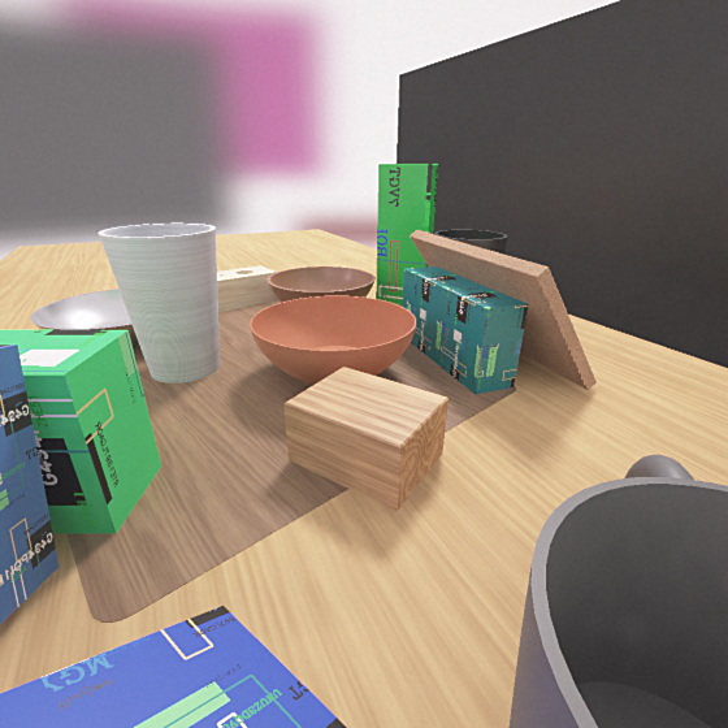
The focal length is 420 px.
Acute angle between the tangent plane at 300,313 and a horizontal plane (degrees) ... 67°
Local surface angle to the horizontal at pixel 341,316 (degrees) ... 60°
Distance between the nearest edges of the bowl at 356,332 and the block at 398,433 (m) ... 0.007 meters
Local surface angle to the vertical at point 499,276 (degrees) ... 37°
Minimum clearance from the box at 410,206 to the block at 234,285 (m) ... 0.113 meters
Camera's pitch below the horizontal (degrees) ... 25°
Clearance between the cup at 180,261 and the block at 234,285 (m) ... 0.109 meters
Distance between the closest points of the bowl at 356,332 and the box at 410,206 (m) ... 0.125 meters
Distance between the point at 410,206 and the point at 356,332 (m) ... 0.165 meters
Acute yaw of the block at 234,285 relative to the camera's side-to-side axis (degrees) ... 38°
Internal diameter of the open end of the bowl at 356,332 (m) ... 0.115 meters
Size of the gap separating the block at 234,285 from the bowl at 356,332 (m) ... 0.138 meters
